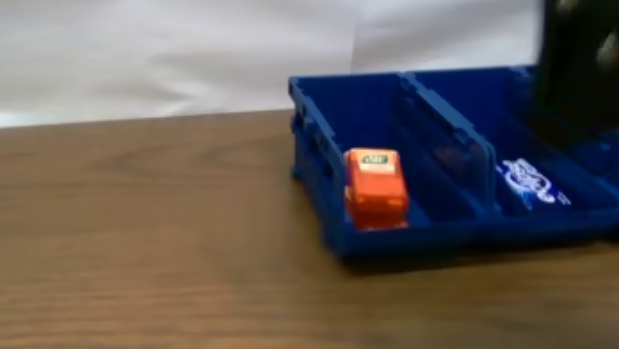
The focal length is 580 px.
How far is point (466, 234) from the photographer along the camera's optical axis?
40.2 cm

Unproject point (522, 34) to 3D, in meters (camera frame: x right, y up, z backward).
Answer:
(0.223, 0.148, -0.665)

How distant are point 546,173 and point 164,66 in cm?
36.6

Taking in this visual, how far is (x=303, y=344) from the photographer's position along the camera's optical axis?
1.115 ft

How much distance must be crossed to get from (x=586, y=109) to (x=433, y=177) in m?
0.246

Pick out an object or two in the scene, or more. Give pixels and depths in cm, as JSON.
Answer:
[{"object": "blue-and-white candy", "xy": [532, 180], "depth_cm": 47.4}, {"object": "orange candy", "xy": [372, 186], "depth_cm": 42.0}]

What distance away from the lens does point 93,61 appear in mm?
567

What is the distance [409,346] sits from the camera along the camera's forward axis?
0.346m

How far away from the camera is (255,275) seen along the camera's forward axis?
392mm

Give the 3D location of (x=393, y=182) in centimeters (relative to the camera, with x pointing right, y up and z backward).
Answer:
(5.8, -0.6, -42.4)

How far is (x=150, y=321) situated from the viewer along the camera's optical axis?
0.345 m

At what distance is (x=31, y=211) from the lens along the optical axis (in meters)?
0.443

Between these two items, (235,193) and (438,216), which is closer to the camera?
(438,216)

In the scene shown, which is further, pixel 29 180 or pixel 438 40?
pixel 438 40

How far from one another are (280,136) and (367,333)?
0.280m

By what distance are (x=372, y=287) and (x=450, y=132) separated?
0.124 metres

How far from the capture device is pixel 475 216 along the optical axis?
40.0 cm
